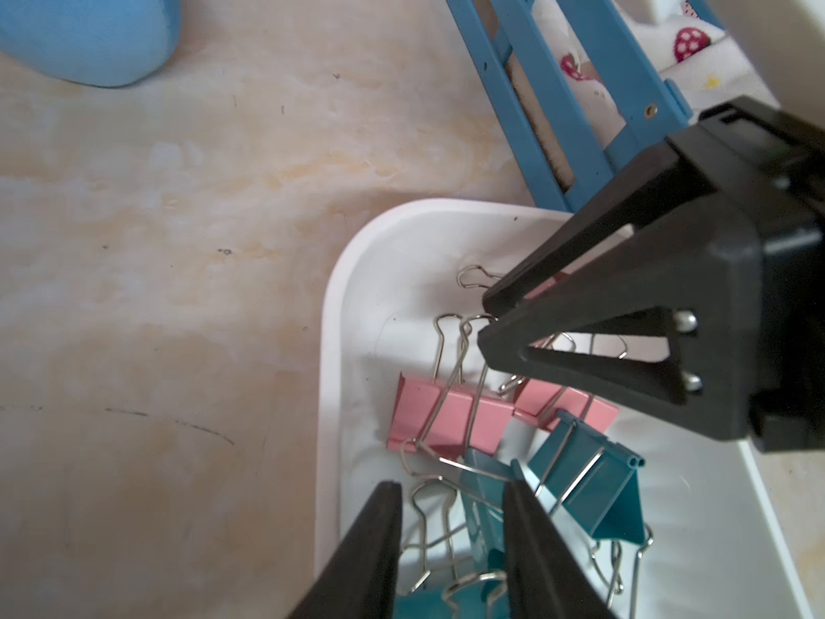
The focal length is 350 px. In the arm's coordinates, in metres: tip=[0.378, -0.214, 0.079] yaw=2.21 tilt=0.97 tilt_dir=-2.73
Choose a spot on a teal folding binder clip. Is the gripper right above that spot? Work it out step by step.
Teal folding binder clip: pixel (585, 467)
Where the gripper would land: (395, 498)
Offset right in the image ≈ 0.070 m
Offset up in the image ≈ 0.010 m
Image right, in the arm's axes = (cos(yaw), sin(yaw)) = (cos(2.21), sin(2.21)) = (-0.597, 0.803)
Image up, in the arm's axes = (-sin(yaw), cos(yaw)) = (-0.803, -0.597)
Move = offset right × image right + offset up × image up = 0.070 × (-0.597, 0.803) + 0.010 × (-0.803, -0.597) = (-0.050, 0.050) m
New position = tip + move = (0.378, -0.214) + (-0.050, 0.050) = (0.328, -0.164) m
Distance to move = √((-0.050)² + 0.050²) = 0.071 m
Lined up (within 0.02 m)? 0.071 ≥ 0.02, so no
